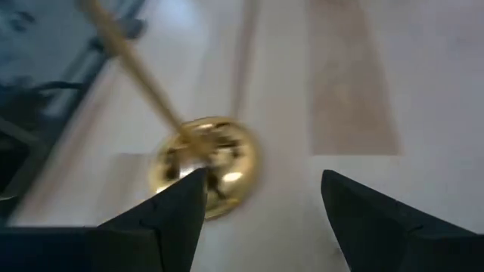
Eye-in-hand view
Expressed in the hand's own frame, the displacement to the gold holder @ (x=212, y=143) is three centimetres to the left, zero centimetres up and four centimetres forward.
